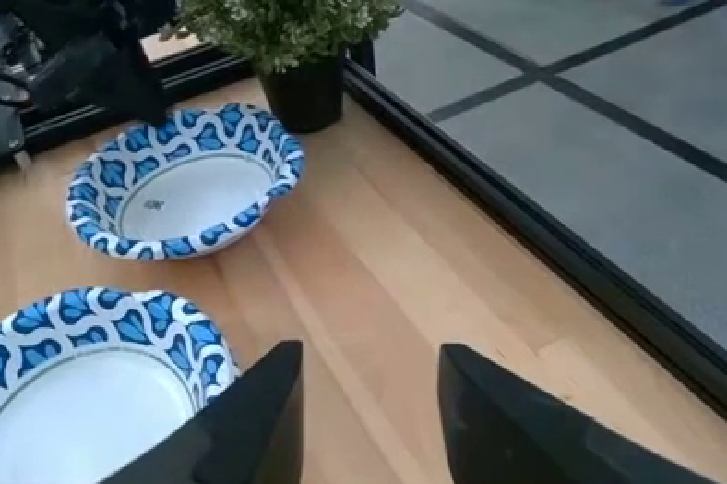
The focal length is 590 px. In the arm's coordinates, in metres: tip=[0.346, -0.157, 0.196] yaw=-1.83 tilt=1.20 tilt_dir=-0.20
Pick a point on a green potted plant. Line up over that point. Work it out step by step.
Green potted plant: pixel (286, 4)
Going straight down, the gripper lands: below the image
Offset right in the image: about -0.036 m
Offset up in the image: about 0.387 m
Image right, in the arm's axes = (cos(yaw), sin(yaw)) = (cos(-1.83), sin(-1.83)) = (-0.256, -0.967)
Image up, in the arm's axes = (-sin(yaw), cos(yaw)) = (0.967, -0.256)
Move = offset right * image right + offset up * image up = -0.036 * (-0.256, -0.967) + 0.387 * (0.967, -0.256) = (0.383, -0.064) m
New position = tip + move = (0.346, -0.157) + (0.383, -0.064) = (0.729, -0.221) m
Length of the move = sqrt(0.383^2 + (-0.064)^2) = 0.388 m
Lined up already (within 0.02 m)? 0.388 >= 0.02, so no
